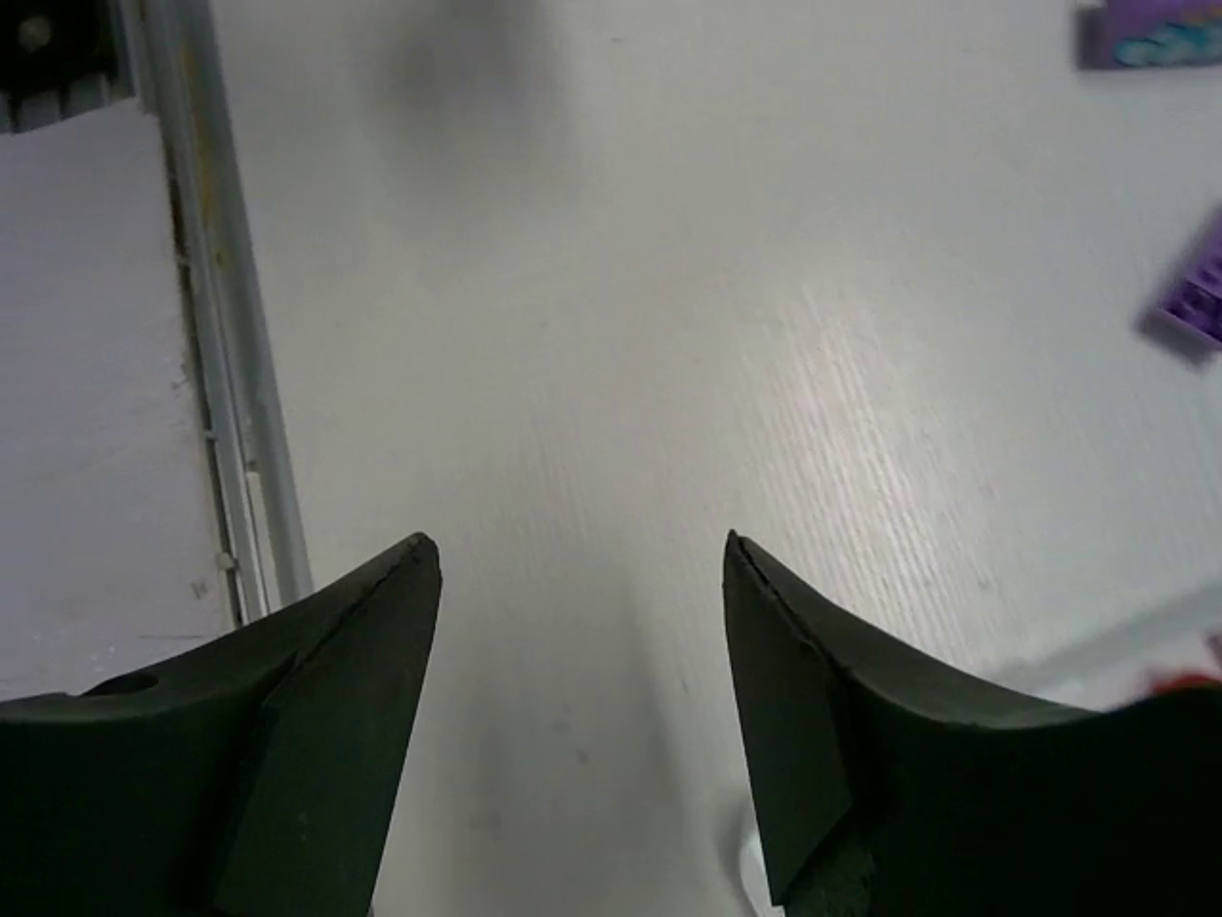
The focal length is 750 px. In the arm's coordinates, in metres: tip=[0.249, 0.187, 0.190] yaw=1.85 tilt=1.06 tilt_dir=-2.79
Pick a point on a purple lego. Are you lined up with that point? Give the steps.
Purple lego: at (1148, 33)
Spot straight below the gripper: (651, 577)
Offset right in the image ≈ 0.202 m
Offset up in the image ≈ 0.212 m
Image right, in the arm's axes = (cos(yaw), sin(yaw)) = (cos(1.85), sin(1.85)) = (-0.276, 0.961)
Image up, in the arm's axes = (-sin(yaw), cos(yaw)) = (-0.961, -0.276)
Move = offset right * image right + offset up * image up = 0.202 * (-0.276, 0.961) + 0.212 * (-0.961, -0.276) = (-0.259, 0.136) m
Target = tip + move = (0.249, 0.187) + (-0.259, 0.136) = (-0.010, 0.323) m
Length of the move = sqrt((-0.259)^2 + 0.136^2) = 0.293 m
Lined up (within 0.02 m)? 0.293 >= 0.02, so no
